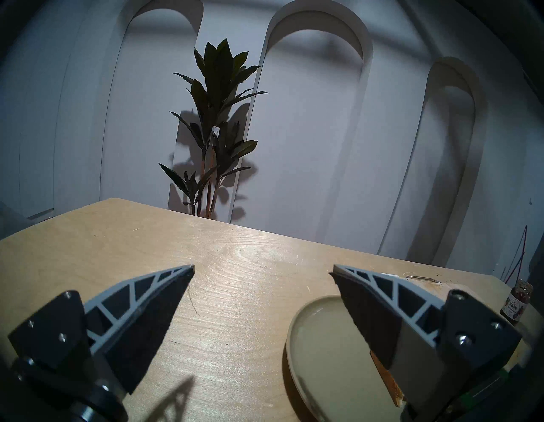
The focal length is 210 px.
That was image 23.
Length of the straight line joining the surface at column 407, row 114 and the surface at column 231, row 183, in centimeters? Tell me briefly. Somewhere around 146 cm.
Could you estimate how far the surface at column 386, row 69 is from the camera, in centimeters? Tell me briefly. Around 136 cm.
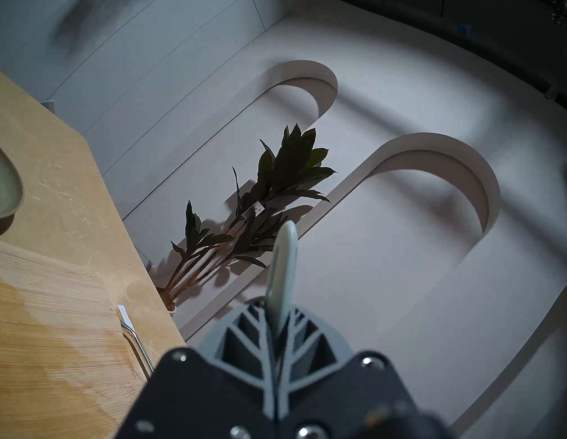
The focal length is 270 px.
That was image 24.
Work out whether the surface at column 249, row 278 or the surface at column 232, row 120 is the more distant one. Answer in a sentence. The surface at column 232, row 120 lies farther out.
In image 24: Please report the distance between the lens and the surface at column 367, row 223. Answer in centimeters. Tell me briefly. Roughly 175 cm.
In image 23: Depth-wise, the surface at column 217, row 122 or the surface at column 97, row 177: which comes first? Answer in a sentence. The surface at column 217, row 122 is in front.
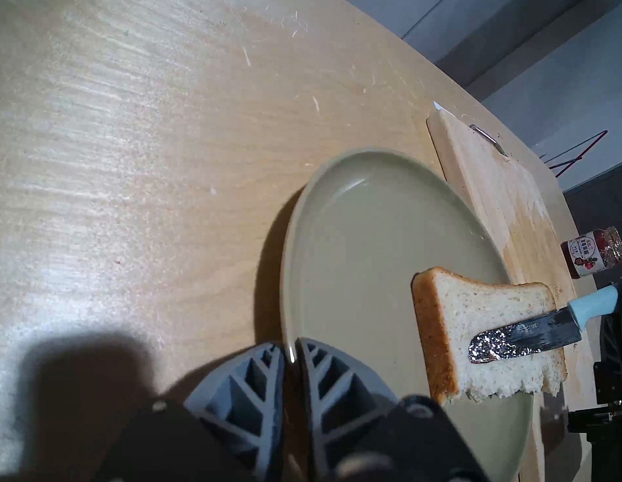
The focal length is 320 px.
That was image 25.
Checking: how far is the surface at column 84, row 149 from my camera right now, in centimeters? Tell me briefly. Roughly 11 cm from the viewpoint.
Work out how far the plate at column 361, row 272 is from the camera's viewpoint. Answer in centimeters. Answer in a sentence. It's 16 cm away.
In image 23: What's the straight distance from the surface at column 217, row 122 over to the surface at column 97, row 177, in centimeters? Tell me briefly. Straight line: 128 cm.
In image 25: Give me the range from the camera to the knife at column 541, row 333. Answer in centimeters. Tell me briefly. Approximately 18 cm.
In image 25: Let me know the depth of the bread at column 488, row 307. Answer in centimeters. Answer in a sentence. The bread at column 488, row 307 sits about 18 cm away.
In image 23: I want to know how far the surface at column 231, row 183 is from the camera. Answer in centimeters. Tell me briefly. Maybe 158 cm.
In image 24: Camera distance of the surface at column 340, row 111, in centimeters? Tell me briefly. 192 cm, roughly.
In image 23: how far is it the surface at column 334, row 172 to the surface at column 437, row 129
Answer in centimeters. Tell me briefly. Approximately 107 cm.
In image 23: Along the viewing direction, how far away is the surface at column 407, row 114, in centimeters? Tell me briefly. About 144 cm.
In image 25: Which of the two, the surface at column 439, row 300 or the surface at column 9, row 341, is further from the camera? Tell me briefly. The surface at column 439, row 300, by depth.
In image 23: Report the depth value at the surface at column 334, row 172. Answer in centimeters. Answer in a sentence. It's roughly 174 cm from the lens.
